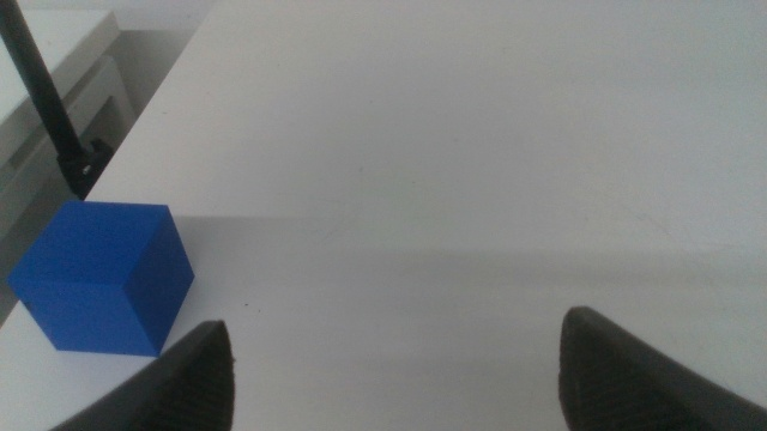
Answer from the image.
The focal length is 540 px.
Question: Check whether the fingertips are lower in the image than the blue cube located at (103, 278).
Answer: Yes.

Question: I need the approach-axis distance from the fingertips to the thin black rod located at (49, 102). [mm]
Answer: Around 304 mm to go.

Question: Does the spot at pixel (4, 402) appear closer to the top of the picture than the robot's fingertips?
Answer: No.

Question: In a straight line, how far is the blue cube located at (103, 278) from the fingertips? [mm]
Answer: Estimated at 148 mm.

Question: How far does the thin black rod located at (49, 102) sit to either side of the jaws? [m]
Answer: Best guess: 0.247 m left.

